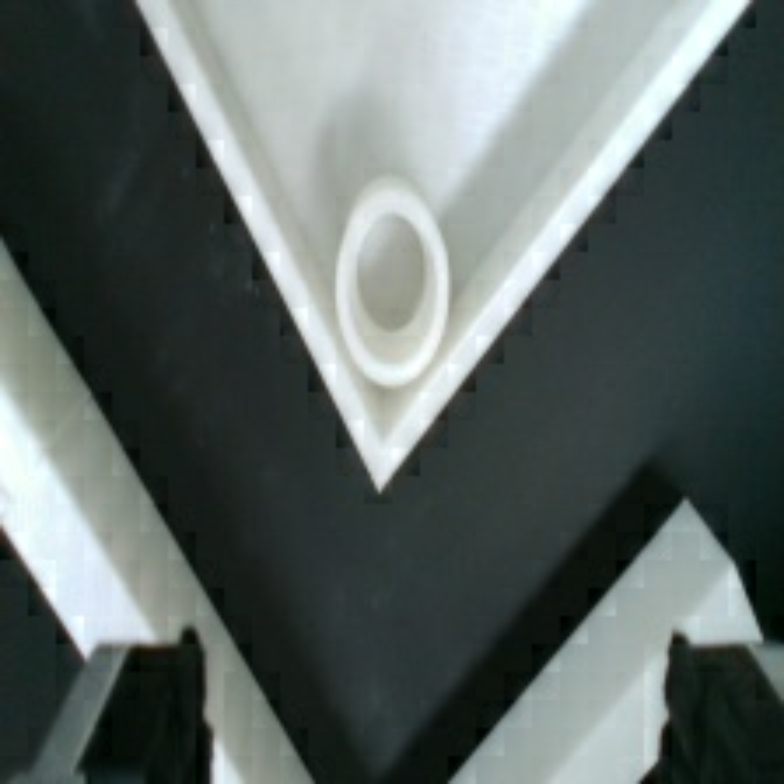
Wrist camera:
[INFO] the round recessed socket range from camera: 18.4 centimeters
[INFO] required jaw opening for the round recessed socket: 3.2 centimeters
